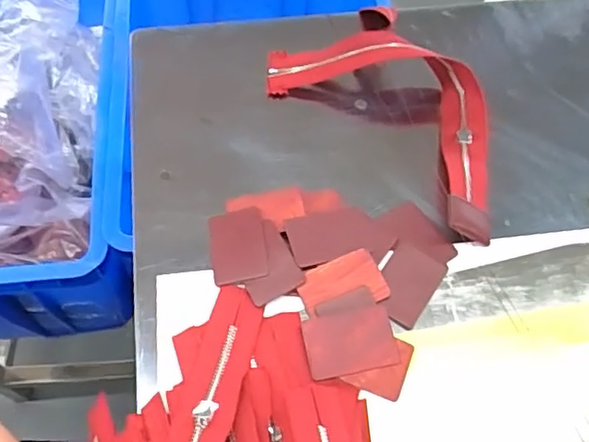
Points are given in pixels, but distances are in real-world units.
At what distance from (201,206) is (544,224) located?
0.235 meters

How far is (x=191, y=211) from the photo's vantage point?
0.385 m

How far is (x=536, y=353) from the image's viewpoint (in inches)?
13.36

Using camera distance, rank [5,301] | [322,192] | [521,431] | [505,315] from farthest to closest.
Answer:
[5,301]
[322,192]
[505,315]
[521,431]

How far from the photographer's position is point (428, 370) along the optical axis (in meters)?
0.331

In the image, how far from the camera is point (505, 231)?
387 millimetres

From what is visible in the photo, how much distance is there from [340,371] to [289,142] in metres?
0.175

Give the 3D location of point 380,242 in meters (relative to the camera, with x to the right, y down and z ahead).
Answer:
(0.057, 0.014, 0.373)

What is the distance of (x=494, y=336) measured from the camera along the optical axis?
346mm

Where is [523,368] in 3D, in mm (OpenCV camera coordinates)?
(135, 86, 334)

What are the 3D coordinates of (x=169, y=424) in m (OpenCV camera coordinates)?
(-0.067, 0.108, 0.303)

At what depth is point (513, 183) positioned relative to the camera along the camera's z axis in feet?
1.344

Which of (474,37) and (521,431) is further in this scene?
(474,37)

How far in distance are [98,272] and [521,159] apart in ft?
1.355

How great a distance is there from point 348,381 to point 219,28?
30.3cm

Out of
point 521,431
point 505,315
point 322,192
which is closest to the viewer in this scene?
point 521,431

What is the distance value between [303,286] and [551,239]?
0.172 meters

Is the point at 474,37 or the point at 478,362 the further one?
the point at 474,37

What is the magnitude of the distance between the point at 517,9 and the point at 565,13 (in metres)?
0.039

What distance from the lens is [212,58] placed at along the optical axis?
45.7 centimetres

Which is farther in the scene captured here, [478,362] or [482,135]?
[482,135]

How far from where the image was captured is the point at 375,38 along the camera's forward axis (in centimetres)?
43.2

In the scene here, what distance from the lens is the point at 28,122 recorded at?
68.1cm
